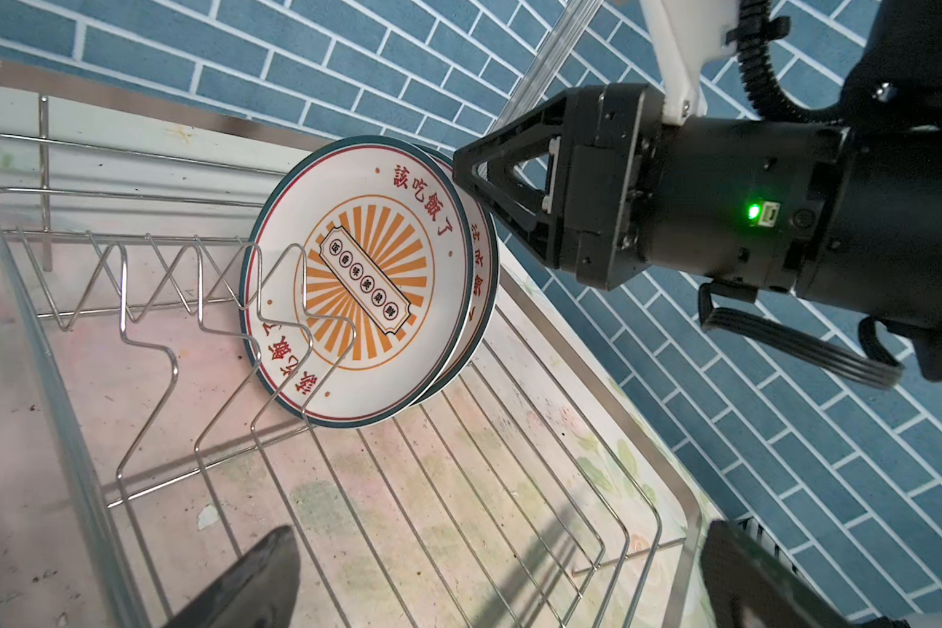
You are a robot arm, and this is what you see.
(1) Judging by the image, which way, down or up, should the plate at (361, 225) go to reach the dish rack at (505, 512)? Format: JSON
Solution: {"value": "down"}
(2) If the plate at (361, 225) were picked up and set down at the dish rack at (505, 512), which way would it have moved across the image: left or right? Format: JSON
Solution: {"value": "right"}
